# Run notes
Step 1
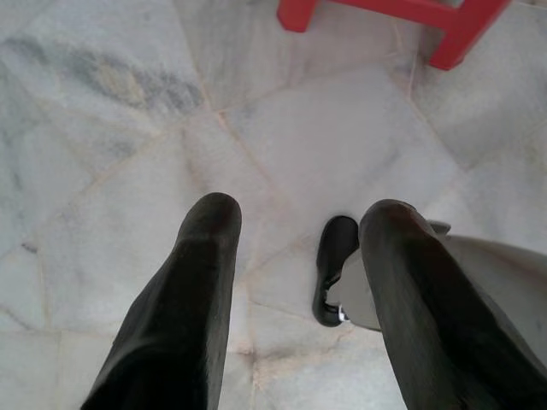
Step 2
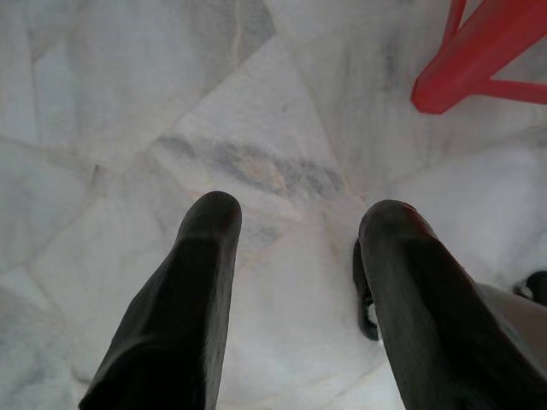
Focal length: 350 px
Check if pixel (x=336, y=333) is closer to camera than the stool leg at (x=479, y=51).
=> nope
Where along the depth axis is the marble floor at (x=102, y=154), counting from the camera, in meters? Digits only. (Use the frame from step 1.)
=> 0.65
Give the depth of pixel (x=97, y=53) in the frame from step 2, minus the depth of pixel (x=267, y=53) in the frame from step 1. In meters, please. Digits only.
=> 0.15
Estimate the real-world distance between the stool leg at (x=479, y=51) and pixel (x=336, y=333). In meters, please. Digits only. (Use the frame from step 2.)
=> 0.53
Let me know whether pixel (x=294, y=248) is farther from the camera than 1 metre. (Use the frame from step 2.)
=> nope
